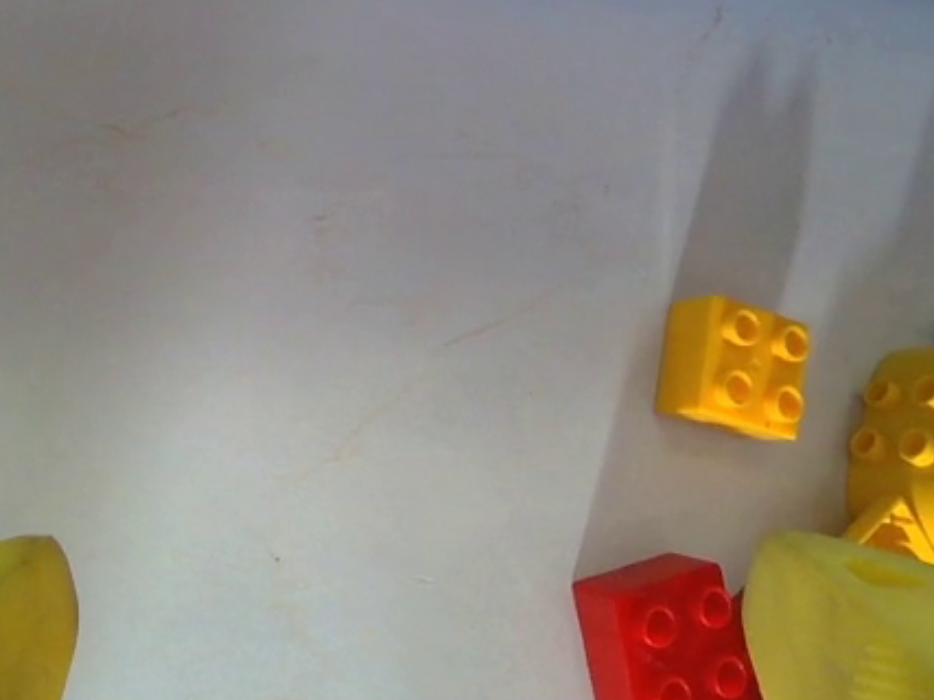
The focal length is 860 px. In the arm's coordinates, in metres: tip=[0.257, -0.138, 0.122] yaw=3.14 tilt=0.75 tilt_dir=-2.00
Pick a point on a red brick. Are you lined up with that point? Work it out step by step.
Red brick: pixel (672, 666)
Going straight down, the gripper lands at: (237, 515)
Error right in the image ~ 0.099 m
Error up in the image ~ -0.036 m
Image right, in the arm's axes = (cos(yaw), sin(yaw)) = (cos(3.14), sin(3.14)) = (-1.000, 0.002)
Image up, in the arm's axes = (-sin(yaw), cos(yaw)) = (-0.002, -1.000)
Move = error right * image right + error up * image up = 0.099 * (-1.000, 0.002) + (-0.036) * (-0.002, -1.000) = (-0.099, 0.036) m
Target = tip + move = (0.257, -0.138) + (-0.099, 0.036) = (0.158, -0.102) m
Distance to move = sqrt((-0.099)**2 + 0.036**2) = 0.105 m
Lined up (within 0.02 m)? 0.105 >= 0.02, so no
